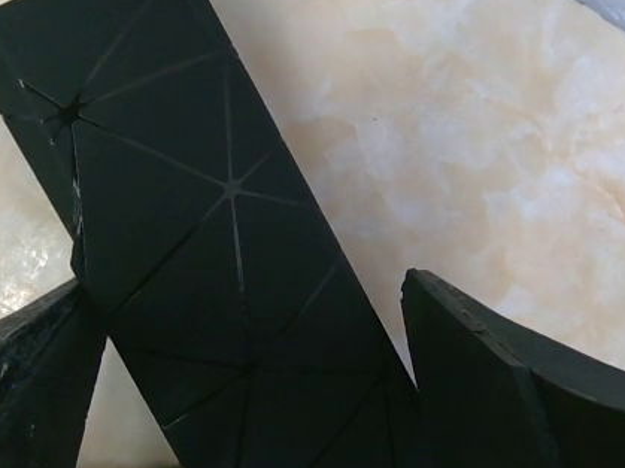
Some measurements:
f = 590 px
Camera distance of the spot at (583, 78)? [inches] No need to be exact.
Approx. 7 inches

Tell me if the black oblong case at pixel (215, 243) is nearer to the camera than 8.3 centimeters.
No

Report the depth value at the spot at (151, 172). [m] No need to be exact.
Approx. 0.12 meters

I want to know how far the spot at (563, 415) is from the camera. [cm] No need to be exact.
Approx. 8 centimeters

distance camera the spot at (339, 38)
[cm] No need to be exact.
Approx. 16 centimeters

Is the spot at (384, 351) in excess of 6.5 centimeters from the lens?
Yes

